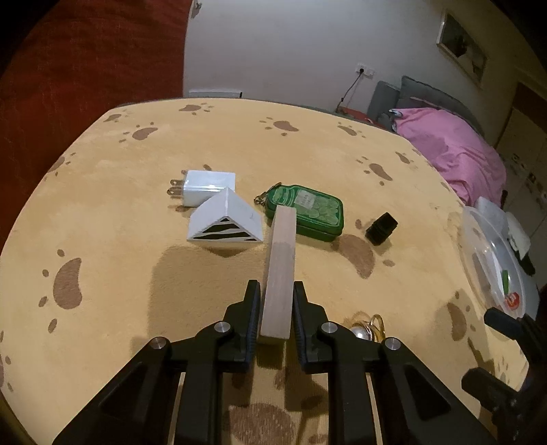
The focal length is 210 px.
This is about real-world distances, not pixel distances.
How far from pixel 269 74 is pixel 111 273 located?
5.379 ft

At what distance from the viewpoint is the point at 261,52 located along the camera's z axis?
109.1 centimetres

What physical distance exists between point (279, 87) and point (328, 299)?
1648mm

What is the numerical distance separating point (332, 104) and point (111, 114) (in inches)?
64.84

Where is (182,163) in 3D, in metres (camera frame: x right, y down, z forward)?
(-0.100, -0.075, 0.206)

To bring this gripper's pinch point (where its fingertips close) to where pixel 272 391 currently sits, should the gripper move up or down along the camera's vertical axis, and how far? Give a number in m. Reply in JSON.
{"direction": "down", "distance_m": 0.056}

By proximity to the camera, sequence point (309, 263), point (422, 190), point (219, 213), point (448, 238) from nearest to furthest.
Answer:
point (219, 213) → point (309, 263) → point (448, 238) → point (422, 190)

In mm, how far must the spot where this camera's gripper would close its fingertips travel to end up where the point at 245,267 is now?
27

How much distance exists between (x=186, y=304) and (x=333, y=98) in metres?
1.816

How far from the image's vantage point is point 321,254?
0.166 m

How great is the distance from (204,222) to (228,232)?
19 millimetres

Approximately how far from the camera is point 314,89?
1360 mm

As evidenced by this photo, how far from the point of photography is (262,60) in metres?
1.144

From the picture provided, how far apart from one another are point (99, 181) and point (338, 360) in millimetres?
261

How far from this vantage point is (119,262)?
0.124 meters

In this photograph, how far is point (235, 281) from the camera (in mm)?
138

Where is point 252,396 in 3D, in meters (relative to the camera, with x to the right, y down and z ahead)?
(-0.013, 0.093, 0.093)

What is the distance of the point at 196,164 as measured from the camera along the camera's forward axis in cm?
20.9

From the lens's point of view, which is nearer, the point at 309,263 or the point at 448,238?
the point at 309,263

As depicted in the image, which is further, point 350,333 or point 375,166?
point 375,166

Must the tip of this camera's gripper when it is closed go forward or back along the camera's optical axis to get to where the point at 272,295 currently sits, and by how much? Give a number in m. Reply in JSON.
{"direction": "back", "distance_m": 0.025}

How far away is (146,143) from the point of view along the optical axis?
0.729 ft

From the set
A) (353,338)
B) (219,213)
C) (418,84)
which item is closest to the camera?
(353,338)

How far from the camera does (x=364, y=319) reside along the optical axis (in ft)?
0.445

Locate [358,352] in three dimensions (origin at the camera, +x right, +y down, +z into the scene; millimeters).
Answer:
(30, 43, 62)

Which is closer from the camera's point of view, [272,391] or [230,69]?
[272,391]

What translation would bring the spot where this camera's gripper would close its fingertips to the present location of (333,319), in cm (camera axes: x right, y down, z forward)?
(4.1, 2.5, 0.2)
